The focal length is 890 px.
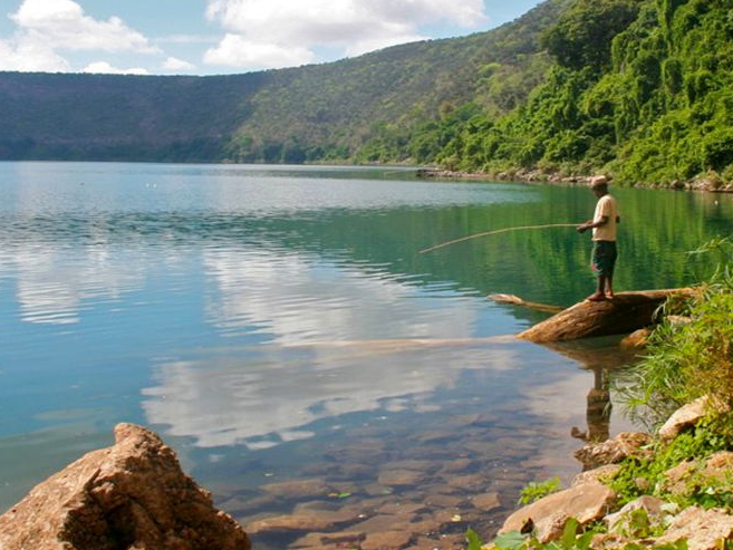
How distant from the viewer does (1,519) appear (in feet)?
17.3

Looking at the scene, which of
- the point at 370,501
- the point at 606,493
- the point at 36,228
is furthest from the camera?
the point at 36,228

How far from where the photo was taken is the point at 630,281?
2112 cm

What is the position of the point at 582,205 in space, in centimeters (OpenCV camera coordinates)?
(1280, -408, 5155)

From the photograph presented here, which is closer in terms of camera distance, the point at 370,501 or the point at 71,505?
the point at 71,505

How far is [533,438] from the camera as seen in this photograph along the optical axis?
9468 mm

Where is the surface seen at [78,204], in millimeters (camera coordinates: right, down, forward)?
(-16989, -4256, 55303)

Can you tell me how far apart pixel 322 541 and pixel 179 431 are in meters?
3.77

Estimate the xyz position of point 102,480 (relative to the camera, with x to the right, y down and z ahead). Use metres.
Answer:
(-1.42, 1.11, 5.11)

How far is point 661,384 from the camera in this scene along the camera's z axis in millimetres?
9429

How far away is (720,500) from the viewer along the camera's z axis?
206 inches

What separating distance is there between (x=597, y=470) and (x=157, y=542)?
3964 mm

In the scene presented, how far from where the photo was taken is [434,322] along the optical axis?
55.7 ft

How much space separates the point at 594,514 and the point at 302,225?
34.3 m

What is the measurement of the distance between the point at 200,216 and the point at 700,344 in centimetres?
3956

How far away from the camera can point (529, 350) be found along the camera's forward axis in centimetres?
1372

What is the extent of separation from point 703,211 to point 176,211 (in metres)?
27.9

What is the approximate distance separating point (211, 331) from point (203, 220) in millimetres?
27654

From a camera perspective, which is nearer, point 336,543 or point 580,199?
point 336,543

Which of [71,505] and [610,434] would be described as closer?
[71,505]

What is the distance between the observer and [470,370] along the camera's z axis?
12.5 m

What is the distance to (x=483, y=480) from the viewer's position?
8.23 m

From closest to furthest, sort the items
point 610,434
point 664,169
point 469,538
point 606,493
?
point 469,538
point 606,493
point 610,434
point 664,169
